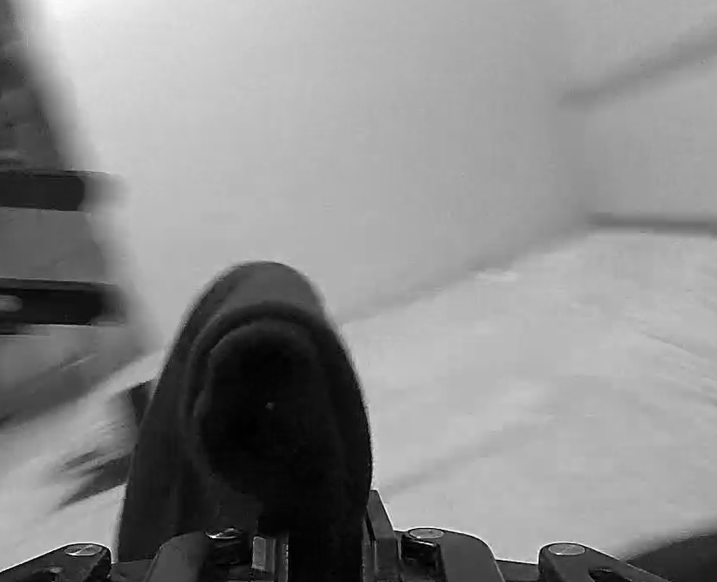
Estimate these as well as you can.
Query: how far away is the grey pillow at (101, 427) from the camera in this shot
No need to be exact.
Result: Close to 0.9 m.
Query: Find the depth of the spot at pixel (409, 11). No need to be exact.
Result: About 1.6 m.
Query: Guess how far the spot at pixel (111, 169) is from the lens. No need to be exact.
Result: Approximately 1.7 m.
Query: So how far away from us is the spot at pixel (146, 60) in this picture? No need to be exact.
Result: Maybe 1.6 m.
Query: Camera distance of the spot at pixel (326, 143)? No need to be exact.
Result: It's 1.7 m away.
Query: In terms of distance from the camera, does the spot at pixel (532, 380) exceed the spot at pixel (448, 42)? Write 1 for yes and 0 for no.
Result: 0
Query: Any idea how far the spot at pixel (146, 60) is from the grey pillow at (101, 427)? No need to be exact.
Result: Around 1.1 m.
